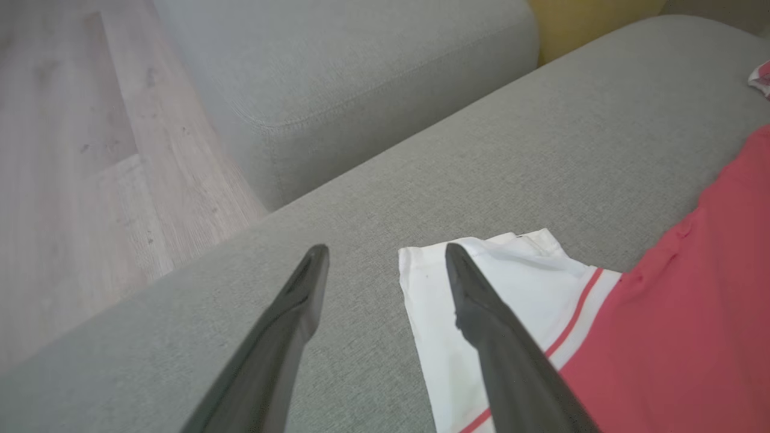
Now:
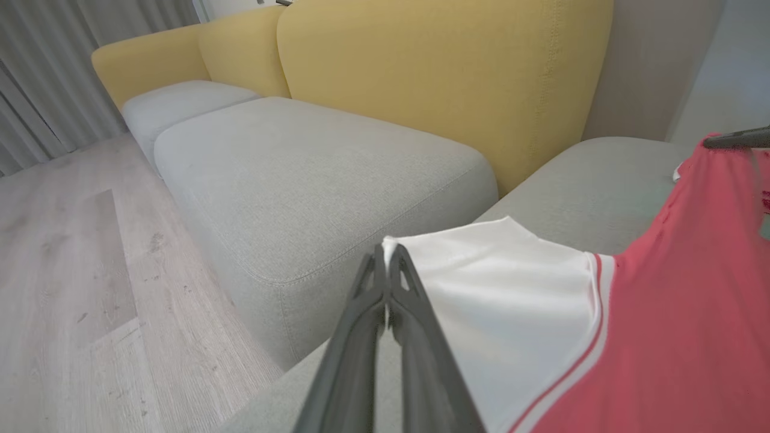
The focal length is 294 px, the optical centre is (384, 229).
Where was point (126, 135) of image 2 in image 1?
out of view
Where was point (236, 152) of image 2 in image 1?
out of view
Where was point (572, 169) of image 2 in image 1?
[634, 45]
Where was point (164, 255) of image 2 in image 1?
[160, 93]
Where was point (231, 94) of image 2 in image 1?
out of view
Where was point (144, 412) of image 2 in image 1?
[151, 240]
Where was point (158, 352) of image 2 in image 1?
[160, 189]
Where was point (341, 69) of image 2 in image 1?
out of view
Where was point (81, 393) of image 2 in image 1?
[92, 217]
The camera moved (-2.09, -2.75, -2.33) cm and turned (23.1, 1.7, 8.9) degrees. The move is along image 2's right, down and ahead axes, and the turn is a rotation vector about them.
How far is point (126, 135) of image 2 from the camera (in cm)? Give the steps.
Match in image 1: out of view, so can't triangulate
Estimated depth ≈ 249.2 cm
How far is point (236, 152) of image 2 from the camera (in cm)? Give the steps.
Match in image 1: out of view, so can't triangulate
Estimated depth ≈ 73.0 cm
